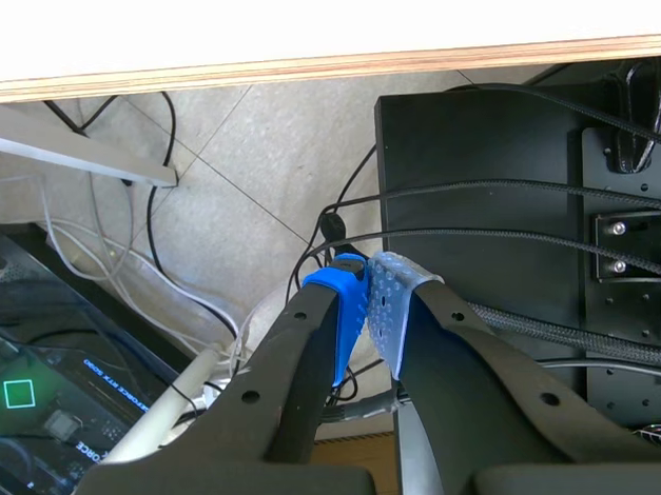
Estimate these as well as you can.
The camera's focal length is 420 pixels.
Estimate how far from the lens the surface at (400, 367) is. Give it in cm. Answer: 10.8 centimeters
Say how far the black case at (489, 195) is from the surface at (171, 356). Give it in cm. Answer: 68.7 centimeters
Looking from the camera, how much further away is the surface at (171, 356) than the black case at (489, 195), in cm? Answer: 46.4 centimeters
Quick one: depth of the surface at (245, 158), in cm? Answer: 82.8 centimeters
